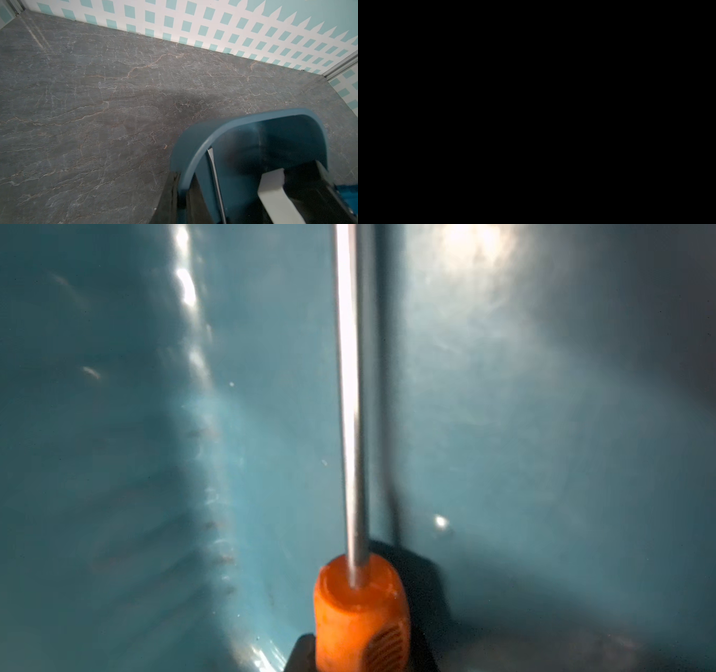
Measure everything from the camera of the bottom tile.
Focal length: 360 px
Prompt: Give me the depth of the storage box at <47, 427>.
Response: ~7.3 centimetres

Prompt: Compare the depth of the spot at pixel <547, 640> and the spot at pixel <273, 531>; which is closer to the camera?
Response: The spot at pixel <547, 640>

Prompt: The orange-handled screwdriver at <360, 618> to the spot at pixel <53, 452>, how far?
Response: ~7.1 centimetres

Prompt: what's the real distance the storage box at <47, 427> to the spot at pixel <273, 531>
Response: ~5.4 centimetres

